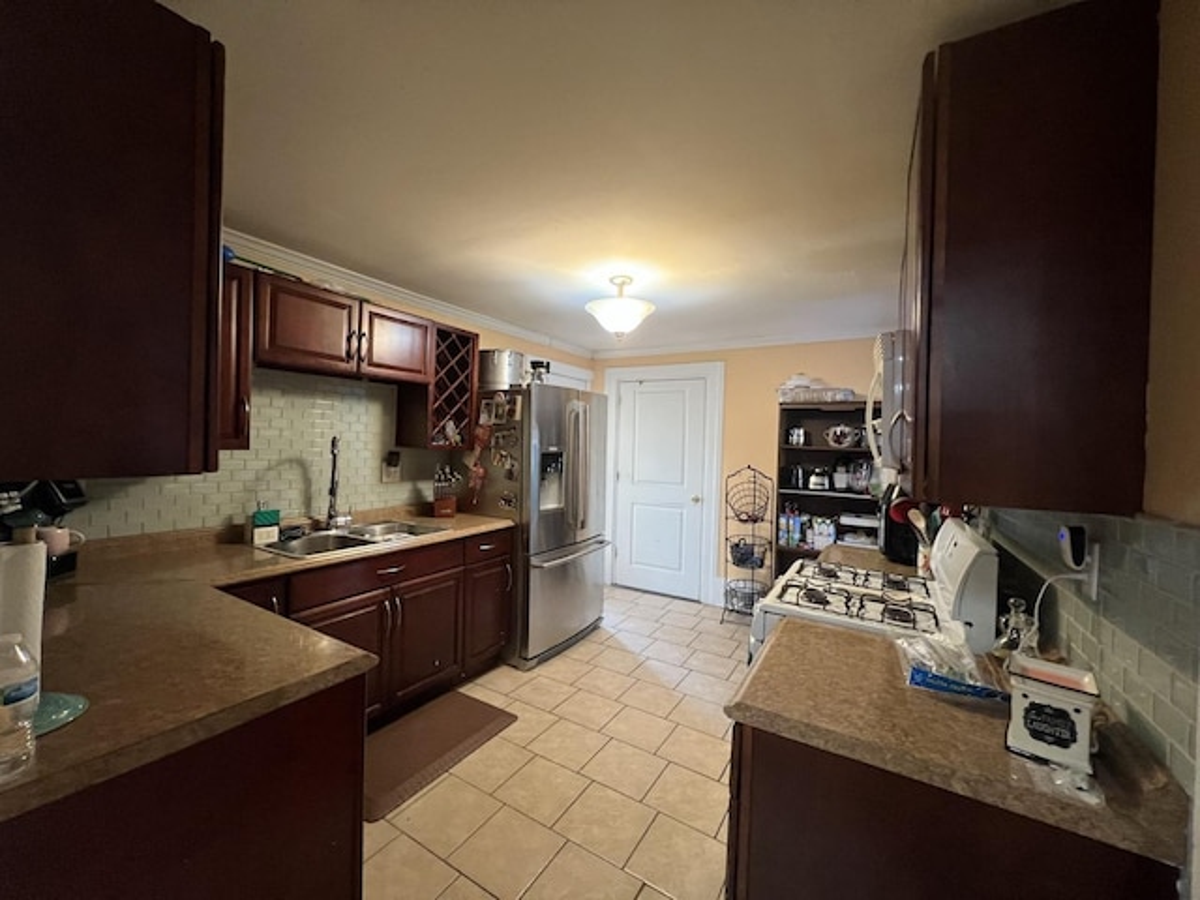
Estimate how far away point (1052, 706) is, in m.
0.82
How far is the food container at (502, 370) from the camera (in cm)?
320.3
